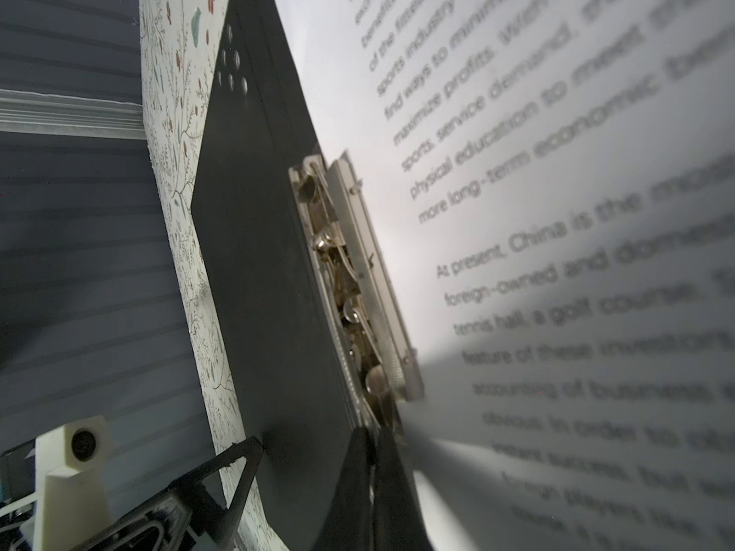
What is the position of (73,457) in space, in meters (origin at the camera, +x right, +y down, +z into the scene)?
(-0.191, 0.111, 0.208)

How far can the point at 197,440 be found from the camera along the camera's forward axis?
1.972 ft

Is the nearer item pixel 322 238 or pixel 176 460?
pixel 322 238

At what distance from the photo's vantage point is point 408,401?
89 millimetres

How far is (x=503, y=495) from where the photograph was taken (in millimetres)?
69

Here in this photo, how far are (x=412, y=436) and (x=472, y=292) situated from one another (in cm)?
4.9

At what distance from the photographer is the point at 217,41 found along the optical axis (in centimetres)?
18.3

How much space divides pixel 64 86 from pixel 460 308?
78.7 centimetres

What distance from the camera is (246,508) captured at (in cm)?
39.2

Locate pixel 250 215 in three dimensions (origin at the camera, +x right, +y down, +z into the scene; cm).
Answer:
(-6.7, -3.3, 17.9)

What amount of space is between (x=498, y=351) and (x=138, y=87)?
0.78m

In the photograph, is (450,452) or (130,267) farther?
(130,267)

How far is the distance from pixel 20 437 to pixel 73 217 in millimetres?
335

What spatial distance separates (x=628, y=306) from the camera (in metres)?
0.05

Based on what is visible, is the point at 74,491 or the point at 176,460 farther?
the point at 176,460

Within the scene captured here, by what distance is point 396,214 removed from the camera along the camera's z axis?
0.08m

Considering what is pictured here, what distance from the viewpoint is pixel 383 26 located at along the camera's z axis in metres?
0.07
